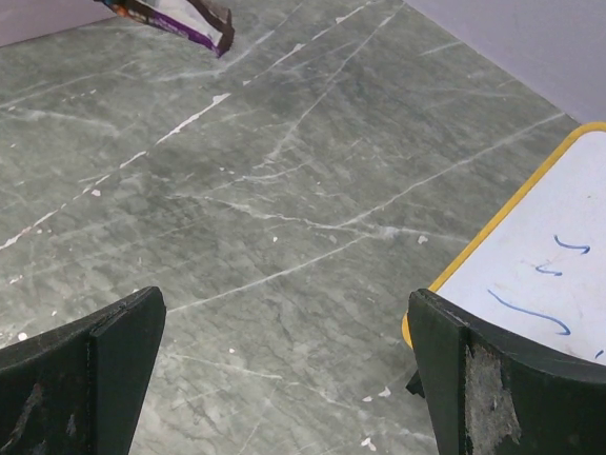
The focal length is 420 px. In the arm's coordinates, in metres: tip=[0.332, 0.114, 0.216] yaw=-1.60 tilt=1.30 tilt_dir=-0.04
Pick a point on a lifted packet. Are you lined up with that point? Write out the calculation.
Lifted packet: at (173, 16)
Where the gripper would land, going straight down: (282, 370)
Error right in the image ≈ -0.092 m
Error up in the image ≈ 0.241 m
Image right, in the arm's axes = (cos(yaw), sin(yaw)) = (cos(-1.60), sin(-1.60)) = (-0.029, -1.000)
Image up, in the arm's axes = (-sin(yaw), cos(yaw)) = (1.000, -0.029)
Move = error right × image right + error up × image up = -0.092 × (-0.029, -1.000) + 0.241 × (1.000, -0.029) = (0.244, 0.085) m
New position = tip + move = (0.332, 0.114) + (0.244, 0.085) = (0.576, 0.199) m
Length of the move = √(0.244² + 0.085²) = 0.258 m
Lined up (within 0.02 m)? 0.258 ≥ 0.02, so no
